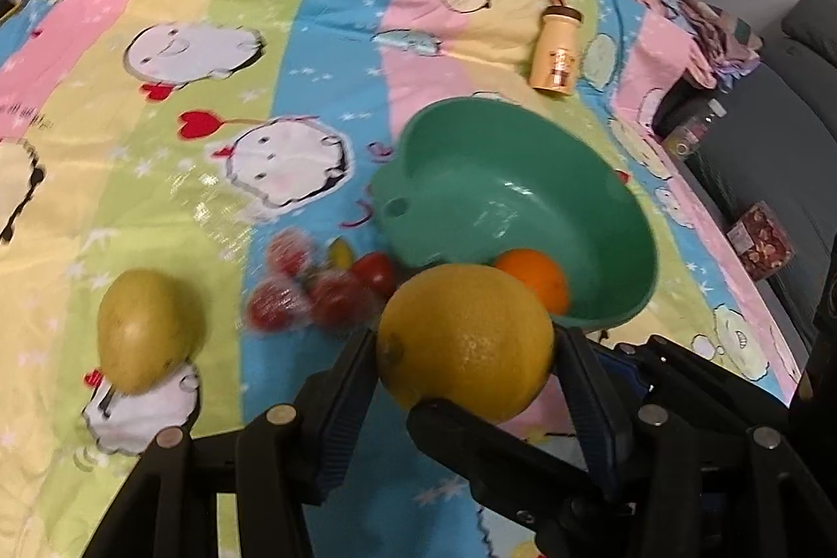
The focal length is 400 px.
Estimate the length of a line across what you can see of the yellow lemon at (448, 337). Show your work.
True span: about 5.1 cm
Endpoints: (379, 327), (552, 354)
Span in the image = sqrt((552 - 379)^2 + (354 - 327)^2) = 175 px
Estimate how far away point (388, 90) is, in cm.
40.4
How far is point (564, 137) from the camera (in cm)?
34.6
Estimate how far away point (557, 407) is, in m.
0.247
